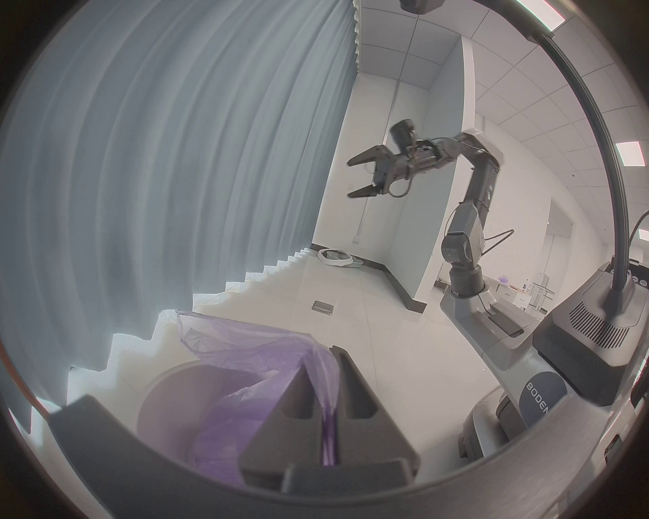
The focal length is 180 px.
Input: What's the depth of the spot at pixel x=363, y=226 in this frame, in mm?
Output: 2159 mm
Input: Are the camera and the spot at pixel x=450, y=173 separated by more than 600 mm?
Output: yep
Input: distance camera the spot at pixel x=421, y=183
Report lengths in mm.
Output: 1593 mm
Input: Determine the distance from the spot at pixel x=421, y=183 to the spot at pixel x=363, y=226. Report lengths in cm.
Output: 85.1 cm
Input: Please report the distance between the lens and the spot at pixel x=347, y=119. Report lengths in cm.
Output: 184.9 cm
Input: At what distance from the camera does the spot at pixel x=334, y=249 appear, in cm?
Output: 211.2 cm
